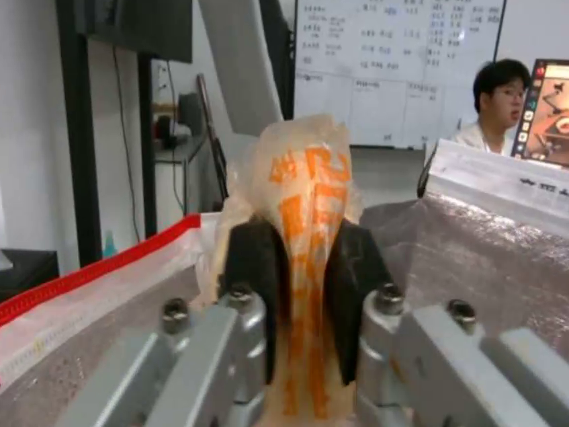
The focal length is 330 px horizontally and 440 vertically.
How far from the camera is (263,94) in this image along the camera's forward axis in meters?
1.54

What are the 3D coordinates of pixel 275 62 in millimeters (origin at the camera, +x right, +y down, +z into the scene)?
(-49, -555, 1613)

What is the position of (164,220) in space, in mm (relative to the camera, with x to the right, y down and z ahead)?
(-631, 30, 1688)

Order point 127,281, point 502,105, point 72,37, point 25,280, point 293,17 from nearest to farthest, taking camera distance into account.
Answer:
point 127,281 < point 25,280 < point 72,37 < point 502,105 < point 293,17

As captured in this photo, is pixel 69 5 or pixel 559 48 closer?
pixel 69 5

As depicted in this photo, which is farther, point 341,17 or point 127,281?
point 341,17

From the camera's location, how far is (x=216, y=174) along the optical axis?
2.73 m

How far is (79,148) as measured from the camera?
709 mm

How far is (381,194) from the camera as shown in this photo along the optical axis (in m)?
3.00

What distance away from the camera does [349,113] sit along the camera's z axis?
2699 millimetres

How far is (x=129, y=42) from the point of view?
819 mm

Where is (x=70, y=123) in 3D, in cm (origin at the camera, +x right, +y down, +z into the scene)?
(-47.0, -14.9, 69.6)

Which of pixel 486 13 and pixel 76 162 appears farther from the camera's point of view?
pixel 486 13

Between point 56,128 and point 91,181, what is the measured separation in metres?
0.14

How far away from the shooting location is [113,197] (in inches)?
45.44

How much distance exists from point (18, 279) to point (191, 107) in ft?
6.39

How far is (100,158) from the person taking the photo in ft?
3.45

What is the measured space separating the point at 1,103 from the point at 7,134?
4.5cm

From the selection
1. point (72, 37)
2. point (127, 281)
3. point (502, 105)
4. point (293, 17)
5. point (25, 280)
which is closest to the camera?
point (127, 281)

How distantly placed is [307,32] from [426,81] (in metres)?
1.04

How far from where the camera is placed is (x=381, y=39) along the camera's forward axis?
2.60 metres

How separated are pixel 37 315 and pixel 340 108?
2.68 meters

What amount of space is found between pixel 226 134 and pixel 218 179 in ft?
0.94
